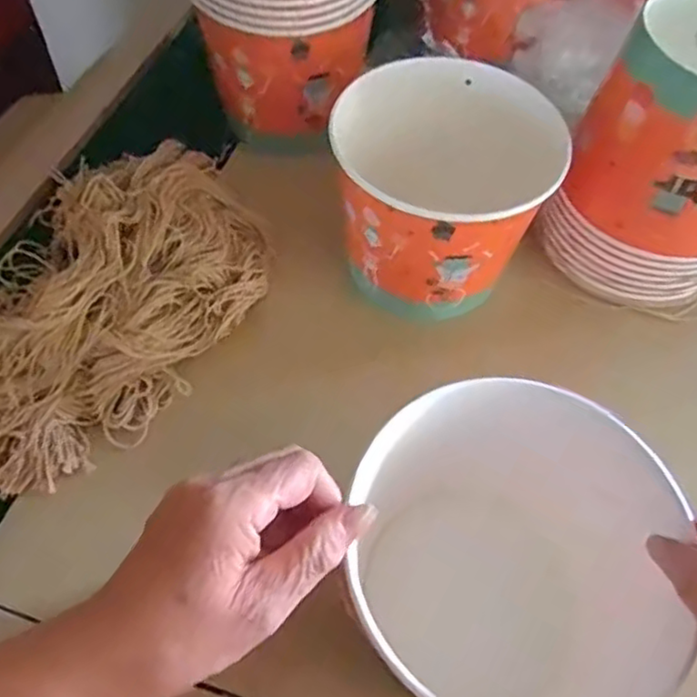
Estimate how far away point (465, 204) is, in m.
0.422
